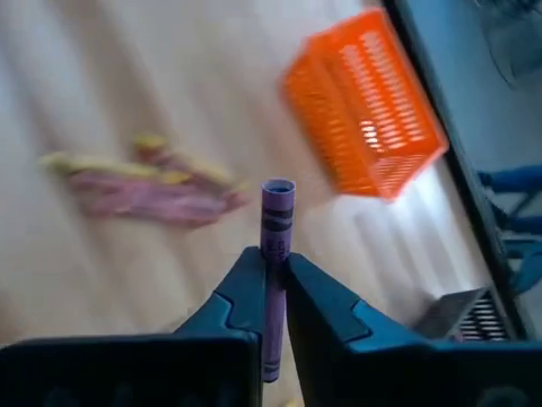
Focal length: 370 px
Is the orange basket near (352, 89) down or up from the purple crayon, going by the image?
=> up
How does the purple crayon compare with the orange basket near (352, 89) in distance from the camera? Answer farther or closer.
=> closer
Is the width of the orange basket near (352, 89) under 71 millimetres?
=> no
